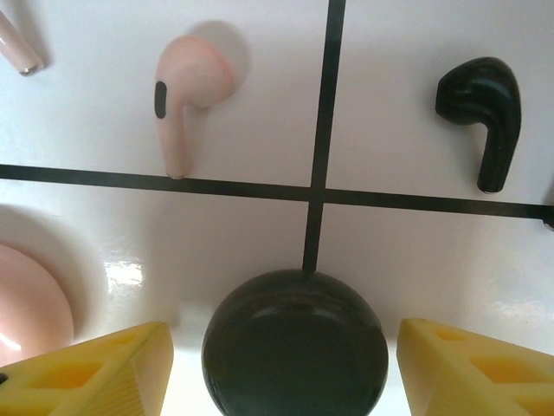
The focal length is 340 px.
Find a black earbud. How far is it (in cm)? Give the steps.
Pixel: (485, 108)
Endpoints: (459, 65), (512, 159)
Apparent size = √((512 − 459)² + (159 − 65)²) = 108 px
Physical size ≈ 2.6 cm
Depth = focal length × physical size ÷ apparent size = 340 × 2.6 ÷ 108 = 8.2 cm
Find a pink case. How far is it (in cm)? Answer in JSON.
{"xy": [26, 303], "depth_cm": 8.6}
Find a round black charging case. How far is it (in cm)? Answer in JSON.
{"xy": [294, 342], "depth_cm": 7.9}
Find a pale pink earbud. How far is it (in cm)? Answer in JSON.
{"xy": [186, 96], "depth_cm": 7.7}
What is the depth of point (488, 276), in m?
0.098
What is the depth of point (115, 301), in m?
0.101
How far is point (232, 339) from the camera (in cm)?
8.1
